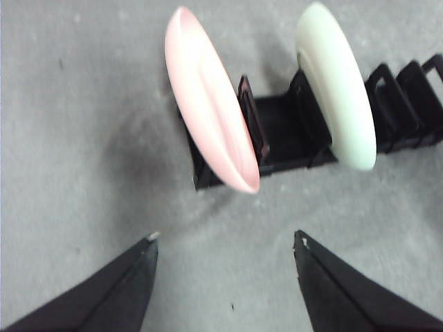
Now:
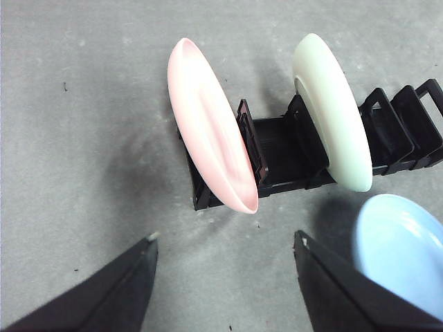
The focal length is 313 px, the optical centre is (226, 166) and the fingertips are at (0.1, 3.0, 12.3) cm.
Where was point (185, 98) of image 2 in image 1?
[184, 72]
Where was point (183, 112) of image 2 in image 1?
[182, 87]
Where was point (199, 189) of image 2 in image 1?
[199, 168]
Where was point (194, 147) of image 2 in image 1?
[193, 125]
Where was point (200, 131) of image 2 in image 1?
[199, 106]
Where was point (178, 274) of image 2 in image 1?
[180, 254]
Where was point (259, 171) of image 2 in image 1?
[261, 149]
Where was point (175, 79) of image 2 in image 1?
[173, 54]
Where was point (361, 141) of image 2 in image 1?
[366, 117]
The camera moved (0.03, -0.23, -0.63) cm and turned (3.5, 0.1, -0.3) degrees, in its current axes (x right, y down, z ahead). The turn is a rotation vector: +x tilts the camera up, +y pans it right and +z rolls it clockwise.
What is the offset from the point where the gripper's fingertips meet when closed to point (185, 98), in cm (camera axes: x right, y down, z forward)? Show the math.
In image 1: (184, 72)
Lens distortion: small
With the camera's turn undone = (184, 72) rotated by (-3.5, -0.1, 0.3) degrees = (185, 92)
Shift in y = 92 - 98 = -6 px, too small to triangulate
Depth ≈ 27.0 cm
Right of the camera = (x - centre x) * depth / focal length = (185 - 226) * 27.0 / 313 = -3.5 cm
Down from the camera = (y - centre y) * depth / focal length = (98 - 166) * 27.0 / 313 = -5.9 cm
Offset = (right, down, depth) - fingertips = (-3.5, -5.9, 27.0) - (0.1, 3.0, 12.3) = (-3.6, -8.9, 14.7) cm
Between the fingers? no
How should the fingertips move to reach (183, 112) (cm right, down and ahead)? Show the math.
In image 1: (182, 87)
Lens distortion: small
With the camera's turn undone = (182, 87) rotated by (-3.5, -0.1, 0.3) degrees = (182, 107)
Shift in y = 107 - 112 = -5 px, too small to triangulate
Depth ≈ 26.8 cm
Right of the camera = (x - centre x) * depth / focal length = (183 - 226) * 26.8 / 313 = -3.7 cm
Down from the camera = (y - centre y) * depth / focal length = (112 - 166) * 26.8 / 313 = -4.6 cm
Offset = (right, down, depth) - fingertips = (-3.7, -4.6, 26.8) - (0.1, 3.0, 12.3) = (-3.8, -7.6, 14.5) cm
Between the fingers? no
